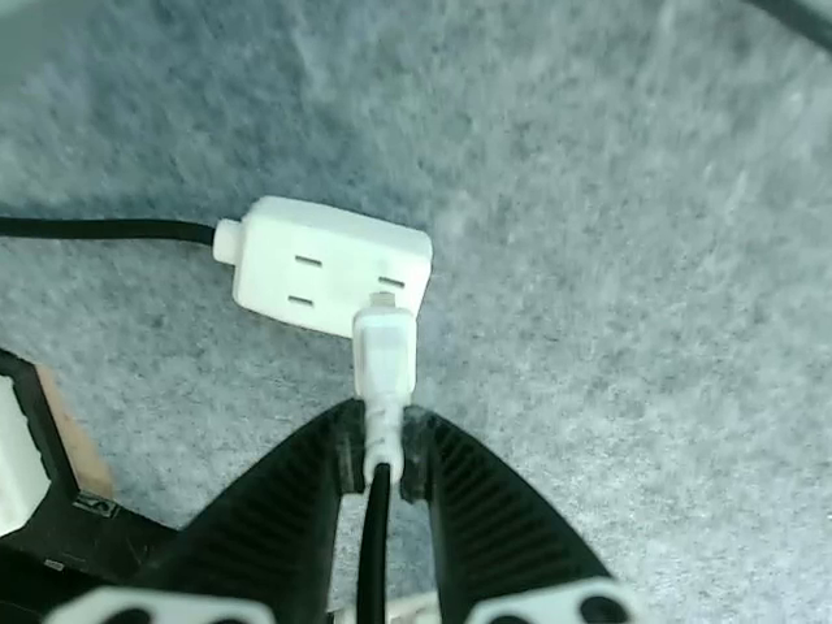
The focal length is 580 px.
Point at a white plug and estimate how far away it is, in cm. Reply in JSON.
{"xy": [310, 260], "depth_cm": 14.8}
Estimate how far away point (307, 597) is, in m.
0.082
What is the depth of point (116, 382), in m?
0.188
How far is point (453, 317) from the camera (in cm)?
17.9
